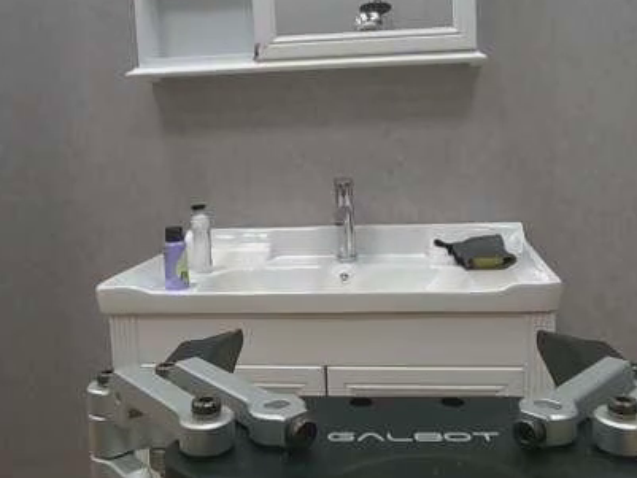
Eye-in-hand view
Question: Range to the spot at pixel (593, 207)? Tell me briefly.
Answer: Roughly 1.40 m from the viewpoint.

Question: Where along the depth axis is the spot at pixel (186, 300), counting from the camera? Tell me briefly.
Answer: It's roughly 1.09 m from the lens.

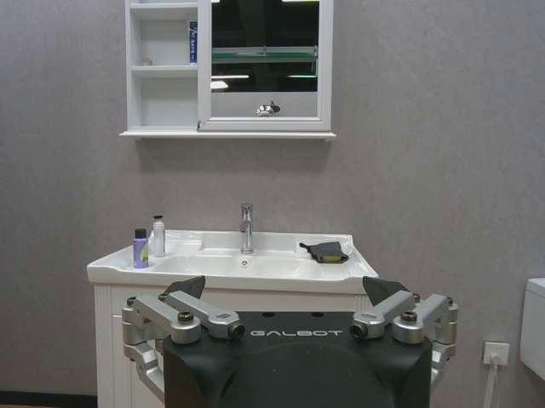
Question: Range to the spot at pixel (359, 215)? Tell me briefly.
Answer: Roughly 1.32 m from the viewpoint.

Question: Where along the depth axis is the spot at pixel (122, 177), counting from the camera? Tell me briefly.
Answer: It's roughly 1.37 m from the lens.

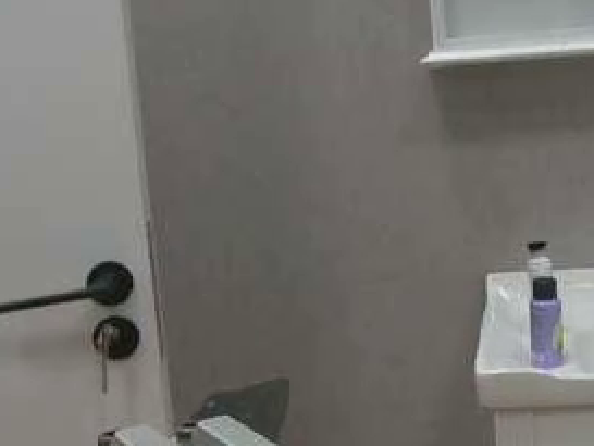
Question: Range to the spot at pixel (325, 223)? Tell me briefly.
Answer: Roughly 1.55 m from the viewpoint.

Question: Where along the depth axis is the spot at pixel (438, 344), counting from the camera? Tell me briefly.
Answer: It's roughly 1.54 m from the lens.

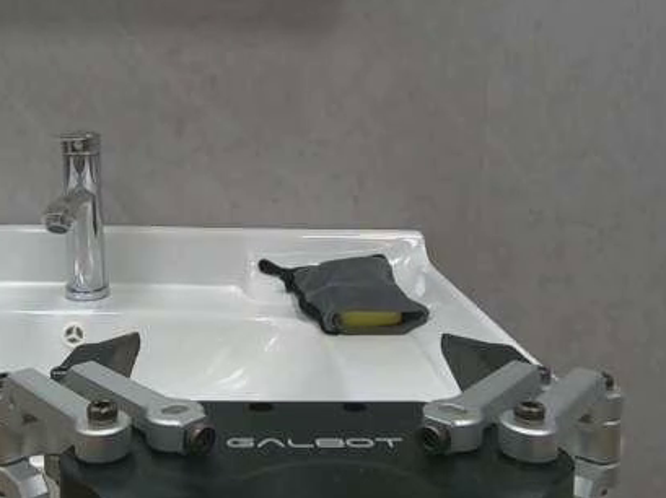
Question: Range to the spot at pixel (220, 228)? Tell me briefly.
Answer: Roughly 0.79 m from the viewpoint.

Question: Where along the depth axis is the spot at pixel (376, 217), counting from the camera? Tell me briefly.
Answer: It's roughly 0.83 m from the lens.

